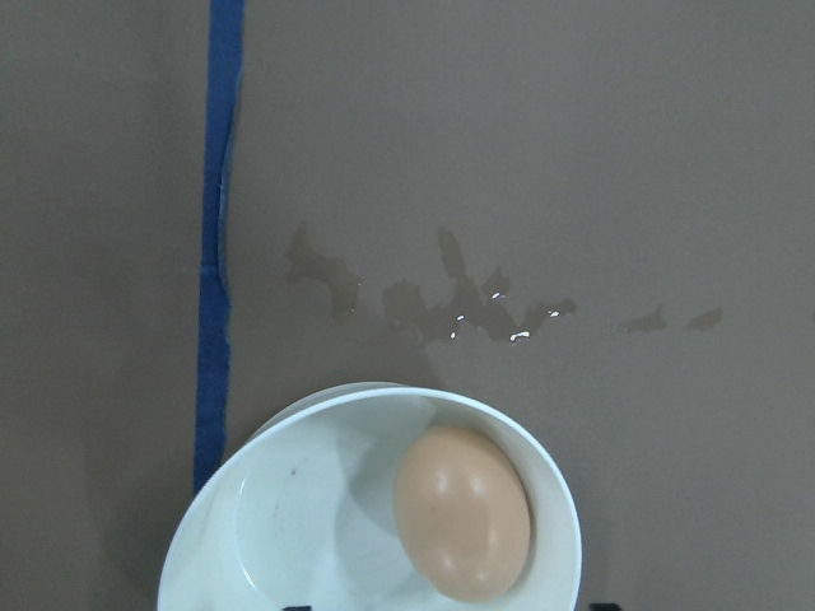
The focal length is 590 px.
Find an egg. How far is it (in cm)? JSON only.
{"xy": [460, 559], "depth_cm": 18.7}
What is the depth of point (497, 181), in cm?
20.5
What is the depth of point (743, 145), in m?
0.219
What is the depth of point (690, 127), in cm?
21.4
